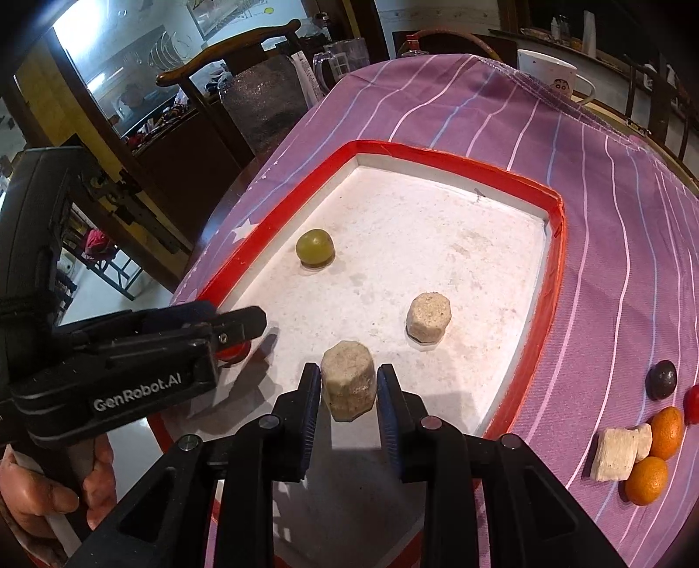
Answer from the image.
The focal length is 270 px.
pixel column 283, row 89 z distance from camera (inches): 20
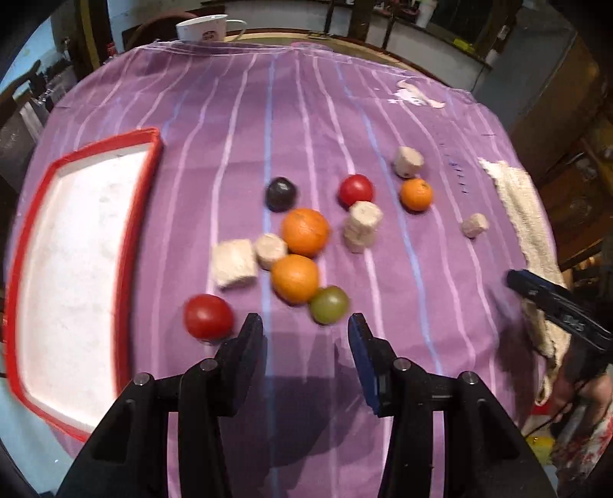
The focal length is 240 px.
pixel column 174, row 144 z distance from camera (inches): 8
